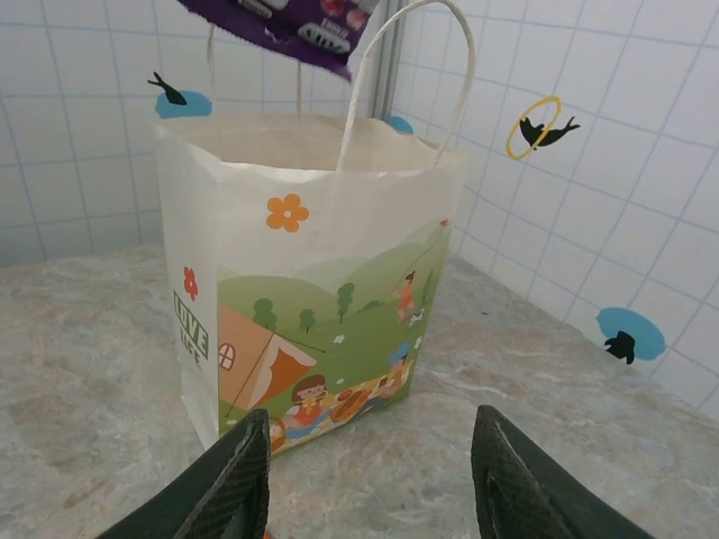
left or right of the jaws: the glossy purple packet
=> left
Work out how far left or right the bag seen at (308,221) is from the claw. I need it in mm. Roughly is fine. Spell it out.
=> thirty-nine millimetres to the left
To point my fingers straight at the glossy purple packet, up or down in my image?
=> up
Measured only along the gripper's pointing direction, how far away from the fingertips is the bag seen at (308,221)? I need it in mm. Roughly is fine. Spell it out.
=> one hundred ninety-one millimetres
